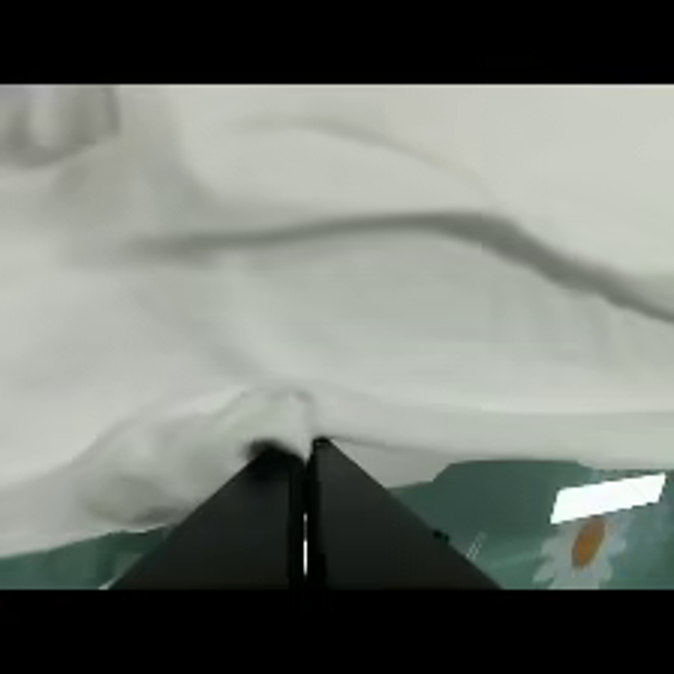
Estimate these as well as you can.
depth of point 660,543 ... 568 mm
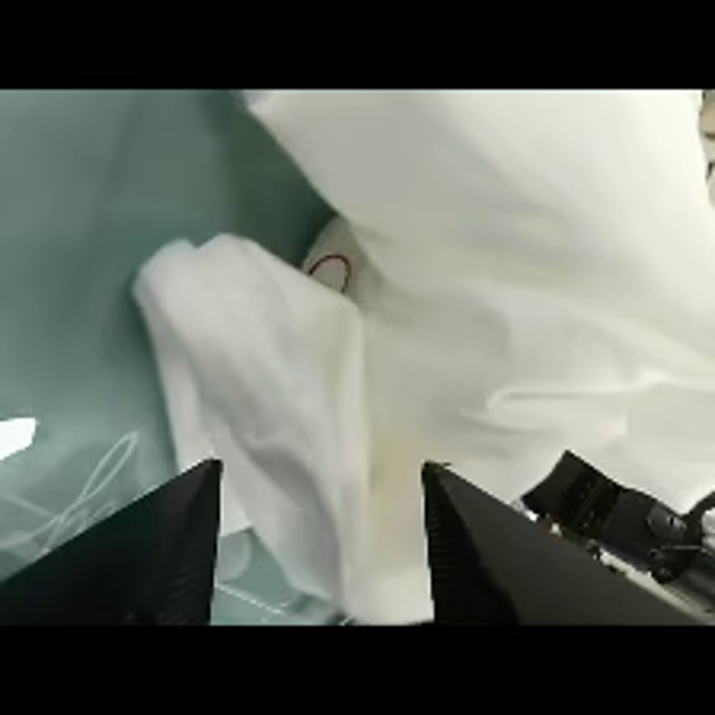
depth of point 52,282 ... 167 mm
